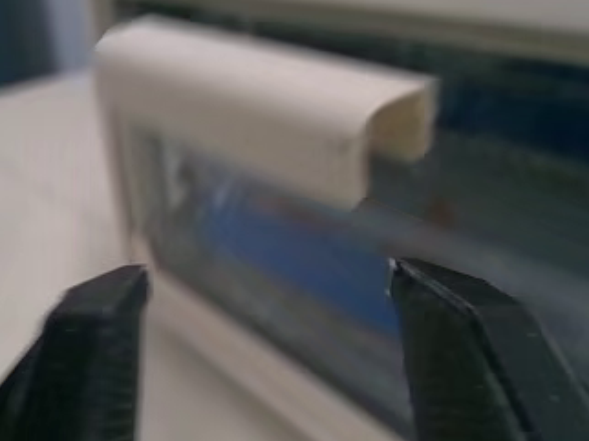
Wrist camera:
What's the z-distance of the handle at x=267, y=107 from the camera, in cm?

Roughly 18.5 cm from the viewpoint.

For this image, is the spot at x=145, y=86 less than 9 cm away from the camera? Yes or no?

No.

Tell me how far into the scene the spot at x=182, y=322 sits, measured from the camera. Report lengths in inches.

It's about 12.4 in away.

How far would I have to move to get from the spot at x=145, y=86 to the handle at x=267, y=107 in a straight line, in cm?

Just about 6.0 cm.

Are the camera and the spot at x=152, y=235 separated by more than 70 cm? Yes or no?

No.

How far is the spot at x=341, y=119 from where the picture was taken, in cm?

Estimated at 16.7 cm.

